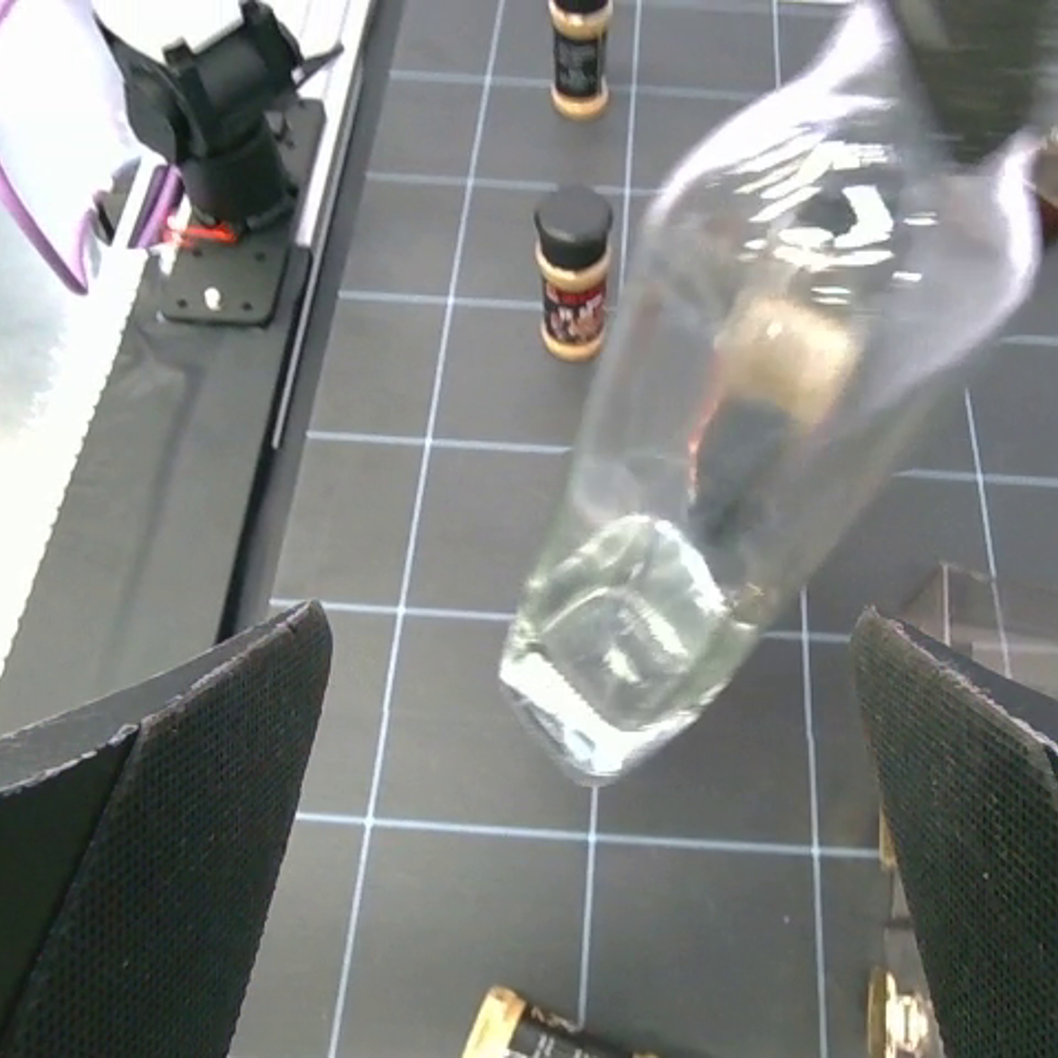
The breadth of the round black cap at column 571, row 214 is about 37 mm.
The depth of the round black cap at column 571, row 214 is 443 mm.
